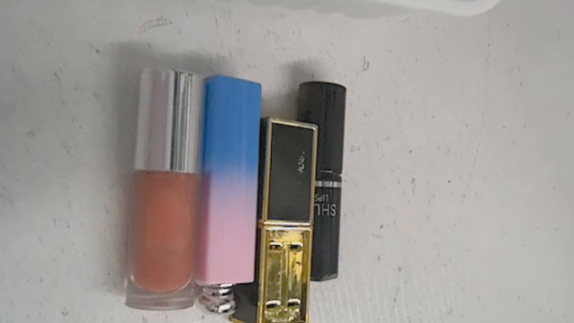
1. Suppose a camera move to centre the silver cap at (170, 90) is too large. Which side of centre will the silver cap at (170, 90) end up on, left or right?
Right
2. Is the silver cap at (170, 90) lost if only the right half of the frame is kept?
Yes
